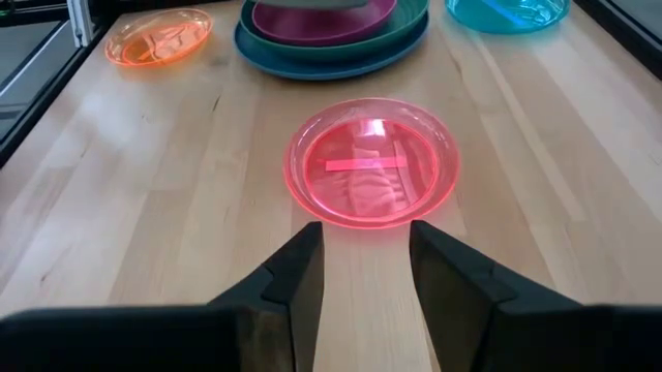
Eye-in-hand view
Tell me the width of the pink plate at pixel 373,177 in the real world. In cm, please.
roughly 16.3cm

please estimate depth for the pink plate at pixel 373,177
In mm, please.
roughly 307mm

